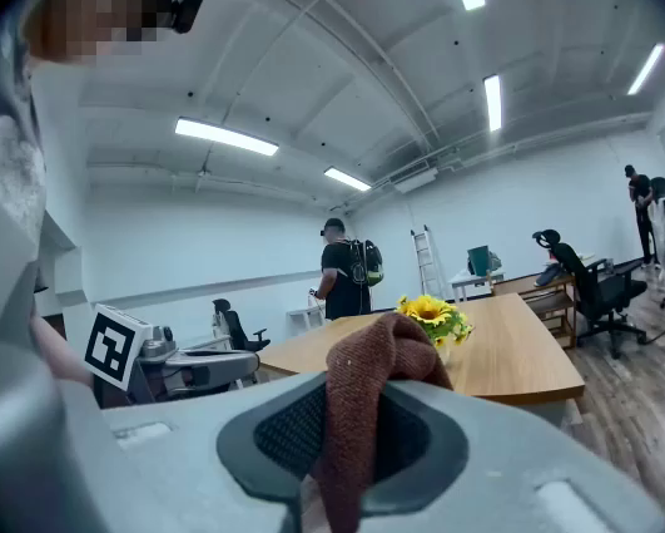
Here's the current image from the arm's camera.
Who's farther from the camera here, the spot at column 393, row 136 or the spot at column 195, row 325?
=> spot at column 393, row 136
What's the distance from my viewpoint to the spot at column 219, row 233? I need it in m. Round it.
=> 2.9
In this picture, how far from the camera is the spot at column 378, row 220? I need it in m. Round it.
=> 5.0
What's the depth of the spot at column 233, row 212 in this frame? I need it in m. Round it.
=> 3.1
How far into the scene is the spot at column 252, row 241, counting from the camera? I need it in m. Round it.
=> 3.3
From where this photo was taken, how far away is the spot at column 499, row 134? I need it in m. Round it.
=> 2.5
Distance of the spot at column 252, row 241 relative to the spot at column 499, row 134? I need it in m. Round it.
=> 5.2
From the spot at column 393, row 136, how far is the spot at column 378, row 220? I need it in m. Round it.
=> 2.2
